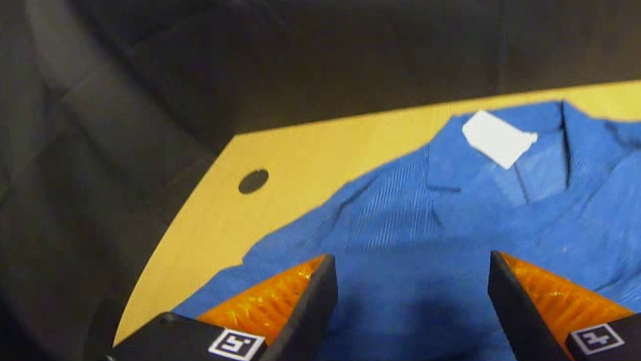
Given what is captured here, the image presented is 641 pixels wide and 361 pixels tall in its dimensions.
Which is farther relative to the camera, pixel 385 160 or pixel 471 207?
pixel 385 160

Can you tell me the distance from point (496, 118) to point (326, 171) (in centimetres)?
25.0

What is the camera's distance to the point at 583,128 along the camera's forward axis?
273mm

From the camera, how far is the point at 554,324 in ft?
0.234

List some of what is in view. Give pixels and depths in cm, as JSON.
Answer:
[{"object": "white tag", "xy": [498, 137], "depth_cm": 33.4}]

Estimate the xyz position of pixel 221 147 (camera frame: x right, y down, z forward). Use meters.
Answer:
(-0.233, -0.078, 0.702)

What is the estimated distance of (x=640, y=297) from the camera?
0.397ft

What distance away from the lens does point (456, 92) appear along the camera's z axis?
419 mm

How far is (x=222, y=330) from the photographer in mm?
86

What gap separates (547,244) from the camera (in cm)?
20.7

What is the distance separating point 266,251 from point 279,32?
0.342 metres

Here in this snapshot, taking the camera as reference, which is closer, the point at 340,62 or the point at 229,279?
the point at 229,279

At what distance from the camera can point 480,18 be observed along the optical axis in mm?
310

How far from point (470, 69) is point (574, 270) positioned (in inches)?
13.33

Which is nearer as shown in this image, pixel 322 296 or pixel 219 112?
pixel 322 296

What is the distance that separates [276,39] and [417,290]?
1.376 ft

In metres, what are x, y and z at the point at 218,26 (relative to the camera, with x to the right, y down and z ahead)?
(-0.182, -0.267, 0.434)

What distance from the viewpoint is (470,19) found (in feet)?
1.039
